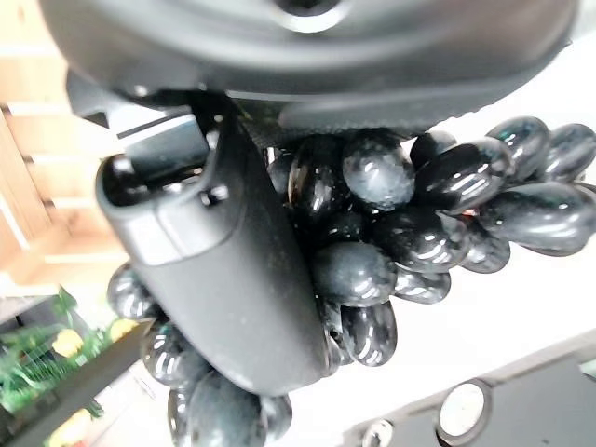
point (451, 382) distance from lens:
784 millimetres.
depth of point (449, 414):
781 millimetres.
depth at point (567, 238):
79 millimetres.
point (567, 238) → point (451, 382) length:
898 millimetres.
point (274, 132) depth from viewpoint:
72 millimetres.
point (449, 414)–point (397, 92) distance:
1000 millimetres.
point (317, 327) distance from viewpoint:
82 millimetres.
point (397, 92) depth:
50 millimetres.
